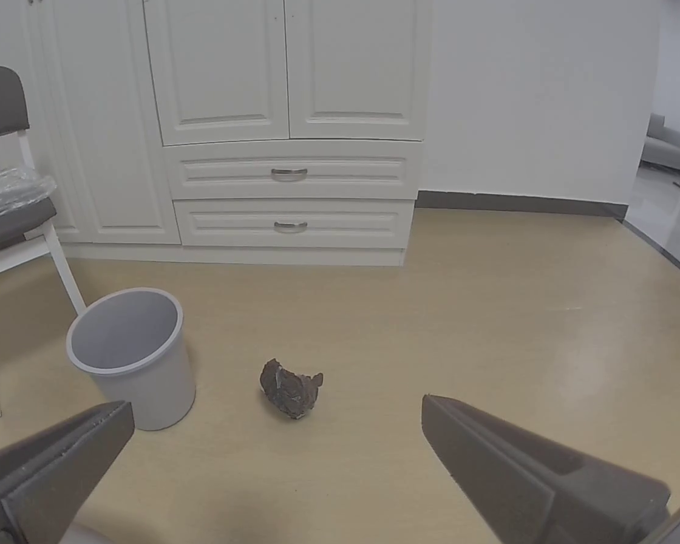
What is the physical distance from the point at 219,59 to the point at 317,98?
295 mm

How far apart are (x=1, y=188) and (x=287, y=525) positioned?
0.843 m

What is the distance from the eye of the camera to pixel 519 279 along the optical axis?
3.677 feet

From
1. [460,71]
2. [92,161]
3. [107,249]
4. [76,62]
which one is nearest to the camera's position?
[76,62]

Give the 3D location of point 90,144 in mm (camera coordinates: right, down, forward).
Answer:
(-808, -418, 777)

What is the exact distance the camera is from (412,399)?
701 mm

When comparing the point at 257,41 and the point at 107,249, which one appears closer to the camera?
the point at 257,41

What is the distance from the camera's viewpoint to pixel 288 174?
2.964ft

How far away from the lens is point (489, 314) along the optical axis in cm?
95.6

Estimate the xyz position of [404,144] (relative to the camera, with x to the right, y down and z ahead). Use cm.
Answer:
(19.5, -36.3, 87.7)

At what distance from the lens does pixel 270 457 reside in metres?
0.556

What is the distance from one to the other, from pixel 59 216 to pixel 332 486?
129.3cm

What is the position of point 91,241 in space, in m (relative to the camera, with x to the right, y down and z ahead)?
(-0.961, -0.106, 0.986)

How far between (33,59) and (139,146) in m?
0.516

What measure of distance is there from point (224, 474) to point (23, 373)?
637 millimetres

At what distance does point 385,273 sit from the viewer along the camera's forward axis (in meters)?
1.106

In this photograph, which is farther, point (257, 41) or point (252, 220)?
point (252, 220)

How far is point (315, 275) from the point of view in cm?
107.1

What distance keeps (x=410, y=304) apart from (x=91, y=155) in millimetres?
1155

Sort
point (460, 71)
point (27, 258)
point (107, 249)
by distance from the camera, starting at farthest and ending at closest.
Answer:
1. point (460, 71)
2. point (107, 249)
3. point (27, 258)

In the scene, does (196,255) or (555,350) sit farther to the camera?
(196,255)

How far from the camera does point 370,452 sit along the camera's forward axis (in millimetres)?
589

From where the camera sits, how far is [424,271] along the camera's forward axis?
1135 mm
